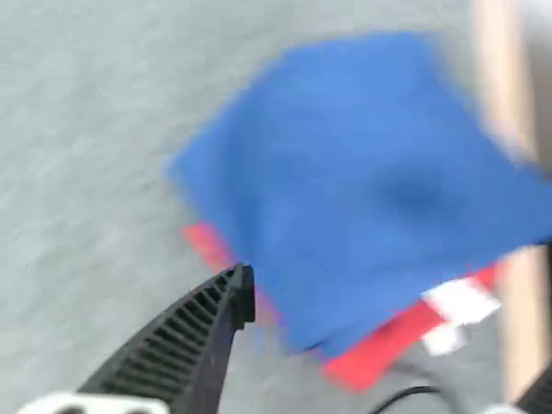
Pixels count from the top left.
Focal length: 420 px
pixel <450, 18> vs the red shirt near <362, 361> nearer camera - The red shirt near <362, 361>
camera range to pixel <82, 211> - 31 cm
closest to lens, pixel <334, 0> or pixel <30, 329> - Pixel <30, 329>
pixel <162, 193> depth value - 30 cm
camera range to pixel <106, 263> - 30 cm
